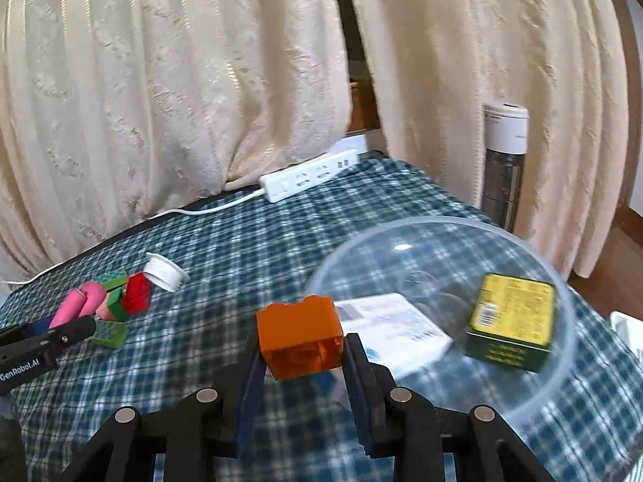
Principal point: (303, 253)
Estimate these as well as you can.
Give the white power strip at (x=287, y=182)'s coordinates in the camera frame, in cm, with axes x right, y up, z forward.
(-3.1, 14.5, 46.4)
